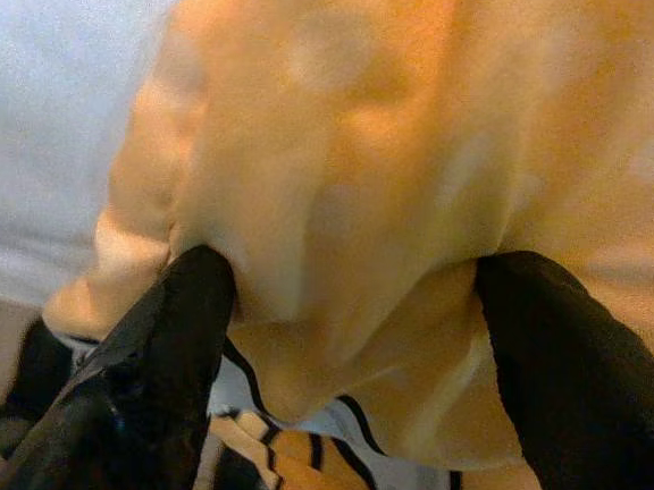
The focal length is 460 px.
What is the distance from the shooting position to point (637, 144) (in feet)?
0.262

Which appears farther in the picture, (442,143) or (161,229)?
(161,229)

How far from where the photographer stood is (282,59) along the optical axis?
7.2 cm

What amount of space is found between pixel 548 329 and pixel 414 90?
1.75 inches

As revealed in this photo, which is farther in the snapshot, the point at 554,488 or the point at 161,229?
the point at 161,229

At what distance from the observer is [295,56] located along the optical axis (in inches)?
2.82

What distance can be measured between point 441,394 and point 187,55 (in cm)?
9.1

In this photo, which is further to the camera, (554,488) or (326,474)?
(326,474)

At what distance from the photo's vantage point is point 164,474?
0.065 metres

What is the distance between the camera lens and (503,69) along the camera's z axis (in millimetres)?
70

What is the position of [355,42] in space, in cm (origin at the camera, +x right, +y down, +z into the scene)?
(0.4, -3.1, 6.9)

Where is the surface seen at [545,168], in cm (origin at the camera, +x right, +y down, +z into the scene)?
(3.8, -1.3, 8.0)

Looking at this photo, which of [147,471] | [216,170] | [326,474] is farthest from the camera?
[326,474]

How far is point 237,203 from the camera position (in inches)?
3.34

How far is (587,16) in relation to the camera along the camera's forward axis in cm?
6.9

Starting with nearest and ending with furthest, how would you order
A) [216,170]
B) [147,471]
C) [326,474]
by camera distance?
[147,471] < [216,170] < [326,474]

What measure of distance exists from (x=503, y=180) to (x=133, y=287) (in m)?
0.082

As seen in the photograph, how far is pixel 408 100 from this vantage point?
7.3cm

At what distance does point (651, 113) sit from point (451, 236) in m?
0.039

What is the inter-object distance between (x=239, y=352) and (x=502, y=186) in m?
0.076

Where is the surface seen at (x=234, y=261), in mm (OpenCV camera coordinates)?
(-19, 3, 93)

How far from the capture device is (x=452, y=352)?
0.346ft
